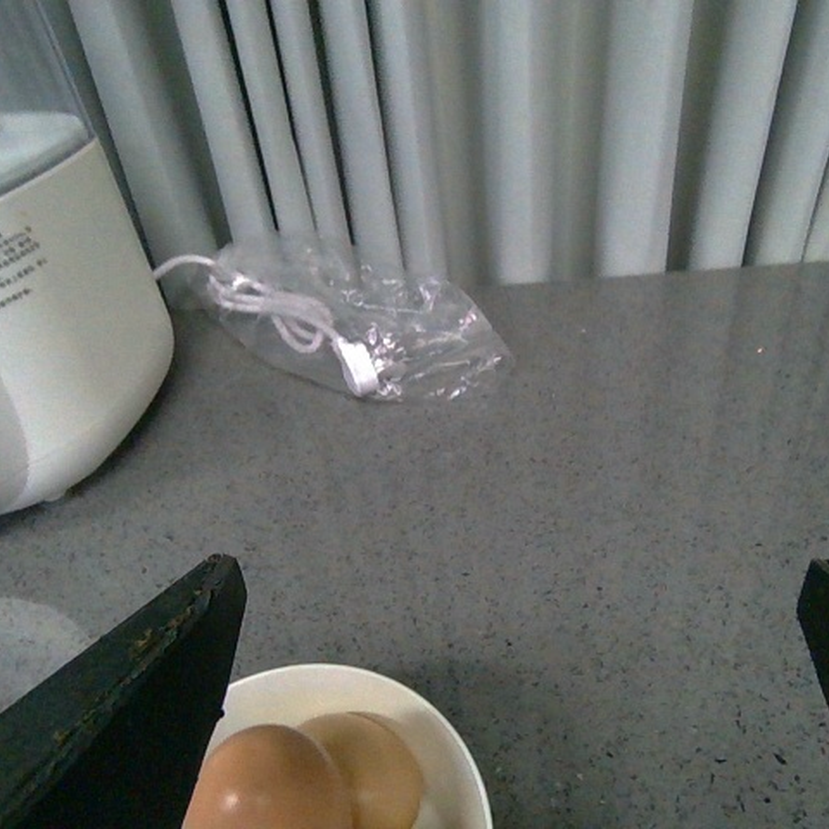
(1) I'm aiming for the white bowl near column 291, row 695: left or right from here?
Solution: left
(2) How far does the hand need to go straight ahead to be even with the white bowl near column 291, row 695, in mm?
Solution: approximately 78 mm
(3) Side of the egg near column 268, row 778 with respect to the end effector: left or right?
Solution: left
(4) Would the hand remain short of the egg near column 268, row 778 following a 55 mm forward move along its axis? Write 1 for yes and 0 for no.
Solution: 0
